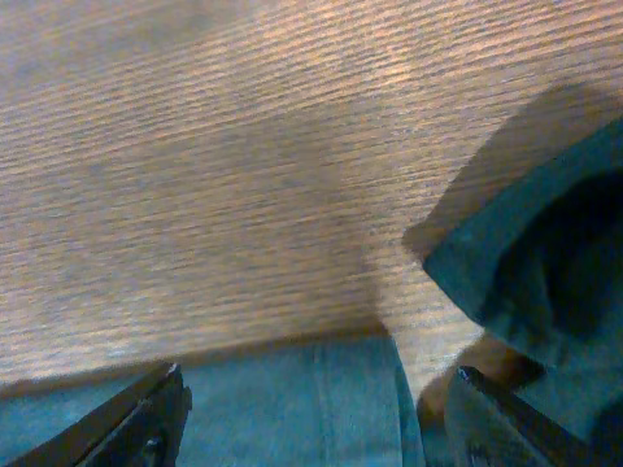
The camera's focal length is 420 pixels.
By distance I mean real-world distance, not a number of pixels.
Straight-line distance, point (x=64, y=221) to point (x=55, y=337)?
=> about 0.043m
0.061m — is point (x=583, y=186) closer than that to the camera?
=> no
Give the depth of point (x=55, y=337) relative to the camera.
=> about 0.152m
